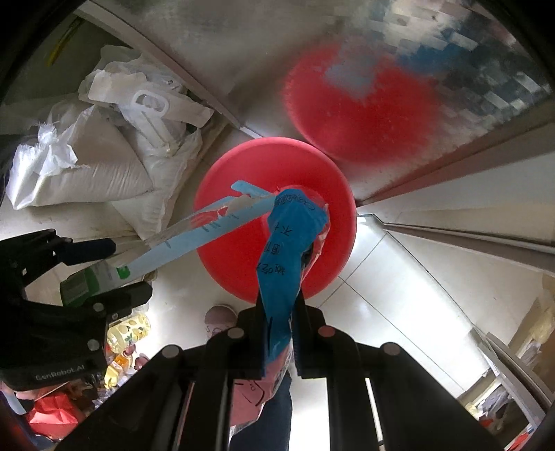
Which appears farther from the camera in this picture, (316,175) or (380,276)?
(380,276)

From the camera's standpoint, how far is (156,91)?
9.36 inches

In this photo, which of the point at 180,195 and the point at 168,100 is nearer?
the point at 168,100

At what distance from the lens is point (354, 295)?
0.475 meters

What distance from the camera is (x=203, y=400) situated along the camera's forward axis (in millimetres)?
42

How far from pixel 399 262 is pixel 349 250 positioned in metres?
0.294

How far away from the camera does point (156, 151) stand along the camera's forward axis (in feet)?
1.164

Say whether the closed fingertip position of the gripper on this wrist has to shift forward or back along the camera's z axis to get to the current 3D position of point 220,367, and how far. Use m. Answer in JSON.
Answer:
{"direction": "back", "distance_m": 0.074}

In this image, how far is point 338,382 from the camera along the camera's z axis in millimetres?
48

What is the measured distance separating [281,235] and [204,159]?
0.480 metres

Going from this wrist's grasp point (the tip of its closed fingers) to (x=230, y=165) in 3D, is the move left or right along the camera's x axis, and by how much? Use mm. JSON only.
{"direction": "left", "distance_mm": 63}

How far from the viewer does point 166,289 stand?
57.6cm

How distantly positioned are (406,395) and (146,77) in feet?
1.380

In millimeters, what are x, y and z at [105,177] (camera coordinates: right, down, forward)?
(-312, -107, 275)

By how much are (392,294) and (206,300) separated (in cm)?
49.0

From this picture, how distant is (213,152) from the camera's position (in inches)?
19.23

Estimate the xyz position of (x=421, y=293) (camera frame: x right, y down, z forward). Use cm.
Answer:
(36.0, 14.2, 43.5)

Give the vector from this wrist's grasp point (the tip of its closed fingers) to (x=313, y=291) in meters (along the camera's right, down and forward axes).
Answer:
(0.041, 0.030, 0.122)

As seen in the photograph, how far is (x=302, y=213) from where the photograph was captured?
103mm

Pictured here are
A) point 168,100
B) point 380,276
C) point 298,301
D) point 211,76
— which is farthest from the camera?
point 380,276

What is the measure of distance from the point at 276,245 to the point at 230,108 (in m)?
0.306

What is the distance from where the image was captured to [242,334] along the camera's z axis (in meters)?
0.075

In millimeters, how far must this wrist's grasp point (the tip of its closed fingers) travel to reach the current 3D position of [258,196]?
85

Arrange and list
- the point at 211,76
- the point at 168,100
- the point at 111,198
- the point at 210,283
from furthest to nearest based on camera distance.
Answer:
the point at 210,283
the point at 111,198
the point at 168,100
the point at 211,76

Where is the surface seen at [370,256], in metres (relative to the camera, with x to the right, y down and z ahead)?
(0.211, 0.045, 0.455)

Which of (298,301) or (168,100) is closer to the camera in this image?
(298,301)

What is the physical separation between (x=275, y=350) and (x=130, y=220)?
454 millimetres
